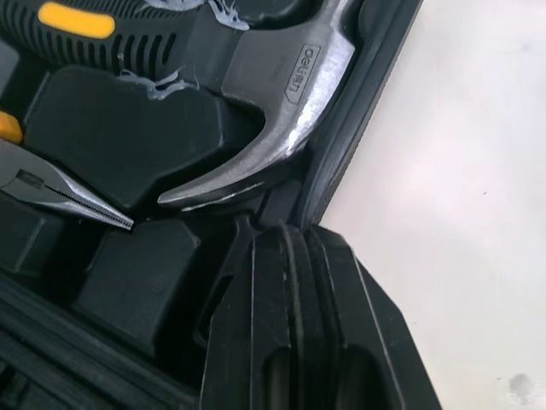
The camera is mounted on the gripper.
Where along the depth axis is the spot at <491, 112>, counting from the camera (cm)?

12.4 centimetres

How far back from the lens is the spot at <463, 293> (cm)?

10.9 centimetres

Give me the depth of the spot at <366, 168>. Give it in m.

0.125 metres

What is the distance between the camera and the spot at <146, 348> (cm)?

9.7 centimetres

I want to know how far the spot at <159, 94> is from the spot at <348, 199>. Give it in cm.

7.5 centimetres

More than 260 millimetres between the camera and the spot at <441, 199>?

nope

